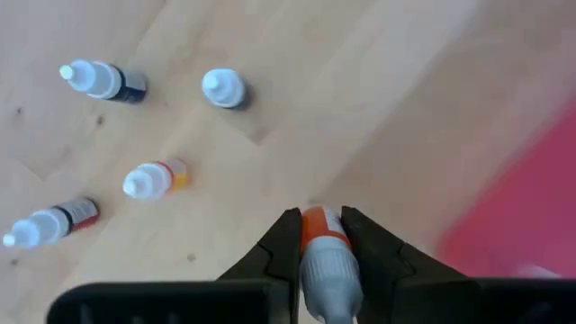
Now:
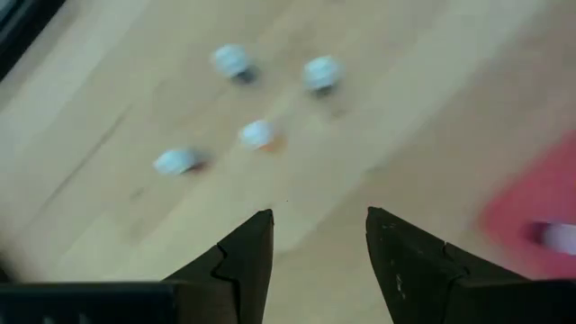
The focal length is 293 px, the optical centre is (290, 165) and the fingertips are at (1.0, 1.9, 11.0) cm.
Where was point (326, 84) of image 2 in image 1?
[236, 102]
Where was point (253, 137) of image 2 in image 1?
[151, 179]
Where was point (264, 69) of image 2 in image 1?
[153, 80]
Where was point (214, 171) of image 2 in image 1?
[108, 226]
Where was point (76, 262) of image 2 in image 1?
out of view
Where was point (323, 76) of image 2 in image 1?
[230, 92]
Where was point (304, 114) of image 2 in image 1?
[216, 133]
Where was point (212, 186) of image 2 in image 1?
[114, 242]
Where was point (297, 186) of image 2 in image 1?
[226, 229]
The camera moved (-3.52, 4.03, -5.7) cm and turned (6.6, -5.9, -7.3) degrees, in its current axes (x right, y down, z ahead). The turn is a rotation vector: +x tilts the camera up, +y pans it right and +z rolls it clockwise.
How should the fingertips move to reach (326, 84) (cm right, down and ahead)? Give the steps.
Same point in image 1: (236, 102)
Lens distortion: small
With the camera's turn undone = (236, 102) rotated by (-6.6, 5.9, 7.3) degrees = (273, 133)
Parallax in x = 273 - 326 = -53 px
Pixels from centre = 273 - 290 = -17 px
Depth = (focal length · move right - pixels from centre · move ahead) / parallax = (293 · (-3.52) - (-17) · (-5.7)) / (-53) = (-1031.36 - 96.9) / (-53) = -1128.26 / (-53) = 21.3 cm
Right of the camera = (x - centre x) · depth / focal length = (326 - 290) · 21.3 / 293 = 2.6 cm
Down from the camera = (y - centre y) · depth / focal length = (84 - 165) · 21.3 / 293 = -5.9 cm
Offset = (right, down, depth) - fingertips = (2.6, -5.9, 21.3) - (1.0, 1.9, 11.0) = (1.6, -7.8, 10.3) cm
Would the fingertips close on that exact spot? no
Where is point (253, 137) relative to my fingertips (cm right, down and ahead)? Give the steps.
Same point in image 1: (151, 179)
Lens distortion: small
With the camera's turn undone = (151, 179) rotated by (-6.6, 5.9, 7.3) degrees = (183, 196)
Parallax in x = 183 - 253 = -70 px
Pixels from centre = 183 - 290 = -107 px
Depth = (focal length · move right - pixels from centre · move ahead) / parallax = (293 · (-3.52) - (-107) · (-5.7)) / (-70) = (-1031.36 - 609.9) / (-70) = -1641.26 / (-70) = 23.4 cm
Right of the camera = (x - centre x) · depth / focal length = (253 - 290) · 23.4 / 293 = -3.0 cm
Down from the camera = (y - centre y) · depth / focal length = (137 - 165) · 23.4 / 293 = -2.2 cm
Offset = (right, down, depth) - fingertips = (-3.0, -2.2, 23.4) - (1.0, 1.9, 11.0) = (-4.0, -4.1, 12.4) cm
Would the fingertips close on that exact spot? no
